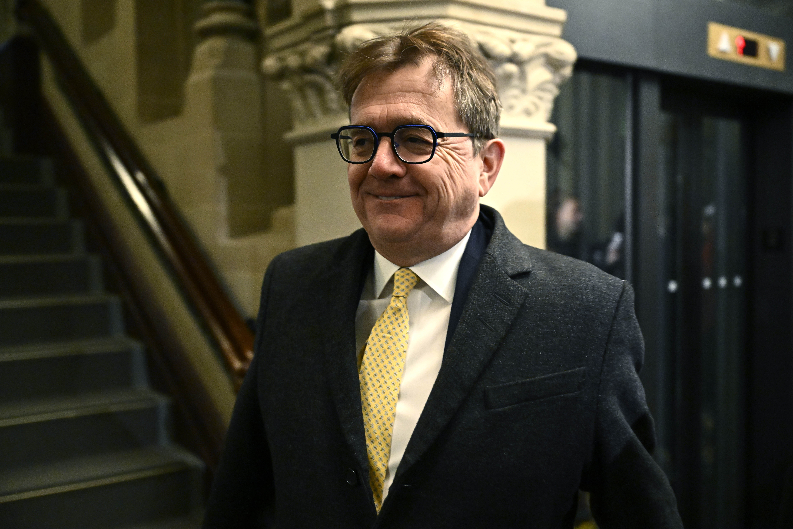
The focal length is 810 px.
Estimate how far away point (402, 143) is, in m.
0.969
